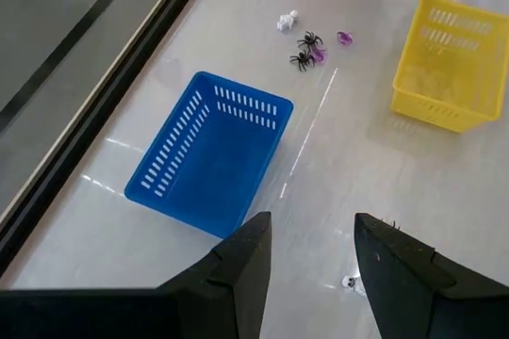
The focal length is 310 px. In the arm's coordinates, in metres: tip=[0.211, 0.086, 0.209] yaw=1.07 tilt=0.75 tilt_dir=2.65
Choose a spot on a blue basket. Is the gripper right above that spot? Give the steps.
Blue basket: at (194, 182)
Going straight down, the gripper lands at: (299, 274)
Gap right in the image ≈ -0.115 m
Gap up in the image ≈ 0.098 m
Image right, in the arm's axes = (cos(yaw), sin(yaw)) = (cos(1.07), sin(1.07)) = (0.480, 0.877)
Image up, in the arm's axes = (-sin(yaw), cos(yaw)) = (-0.877, 0.480)
Move = gap right × image right + gap up × image up = -0.115 × (0.480, 0.877) + 0.098 × (-0.877, 0.480) = (-0.141, -0.054) m
Target = tip + move = (0.211, 0.086) + (-0.141, -0.054) = (0.070, 0.032) m
Length of the move = √((-0.141)² + (-0.054)²) = 0.151 m
Lined up (within 0.02 m)? 0.151 ≥ 0.02, so no
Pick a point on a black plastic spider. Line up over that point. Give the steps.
Black plastic spider: at (303, 57)
Going straight down, the gripper lands at: (299, 274)
Gap right in the image ≈ 0.011 m
Gap up in the image ≈ 0.272 m
Image right, in the arm's axes = (cos(yaw), sin(yaw)) = (cos(1.07), sin(1.07)) = (0.480, 0.877)
Image up, in the arm's axes = (-sin(yaw), cos(yaw)) = (-0.877, 0.480)
Move = gap right × image right + gap up × image up = 0.011 × (0.480, 0.877) + 0.272 × (-0.877, 0.480) = (-0.233, 0.140) m
Target = tip + move = (0.211, 0.086) + (-0.233, 0.140) = (-0.022, 0.226) m
Length of the move = √((-0.233)² + 0.140²) = 0.272 m
Lined up already (within 0.02 m)? 0.272 ≥ 0.02, so no
